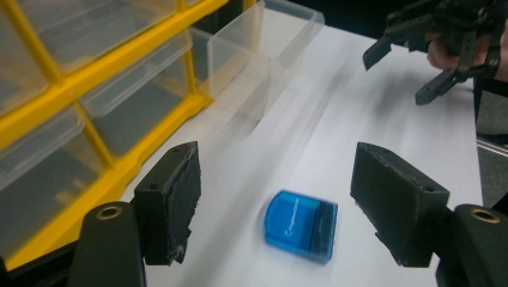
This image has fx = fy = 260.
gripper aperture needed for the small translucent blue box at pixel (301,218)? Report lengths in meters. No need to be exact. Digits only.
0.06
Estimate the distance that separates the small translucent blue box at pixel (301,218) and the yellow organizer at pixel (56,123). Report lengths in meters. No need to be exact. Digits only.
0.20
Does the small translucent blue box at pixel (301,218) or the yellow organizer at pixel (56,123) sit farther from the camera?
small translucent blue box
